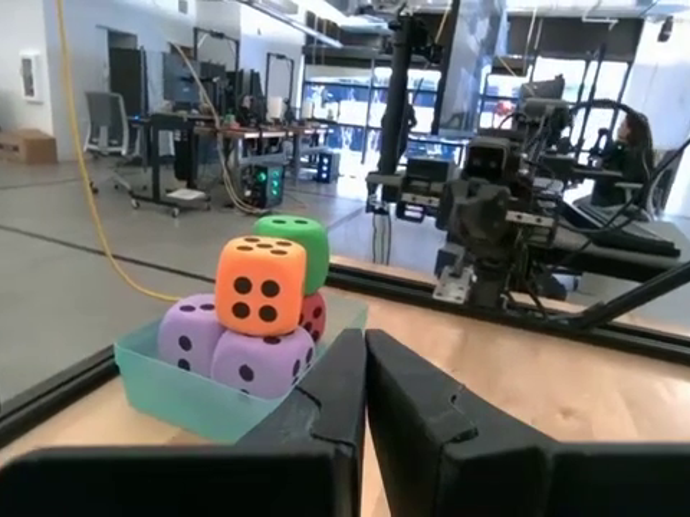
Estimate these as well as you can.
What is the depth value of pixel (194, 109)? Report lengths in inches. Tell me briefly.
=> The distance between the lens and pixel (194, 109) is 177.7 inches.
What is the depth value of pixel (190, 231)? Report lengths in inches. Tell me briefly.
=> The distance between the lens and pixel (190, 231) is 151.2 inches.
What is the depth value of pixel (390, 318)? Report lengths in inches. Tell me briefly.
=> The distance between the lens and pixel (390, 318) is 28.7 inches.
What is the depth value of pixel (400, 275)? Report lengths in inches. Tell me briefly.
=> The distance between the lens and pixel (400, 275) is 34.9 inches.
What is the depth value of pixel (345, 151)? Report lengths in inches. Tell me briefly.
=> The distance between the lens and pixel (345, 151) is 213.6 inches.
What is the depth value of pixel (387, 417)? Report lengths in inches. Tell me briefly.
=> The distance between the lens and pixel (387, 417) is 3.3 inches.
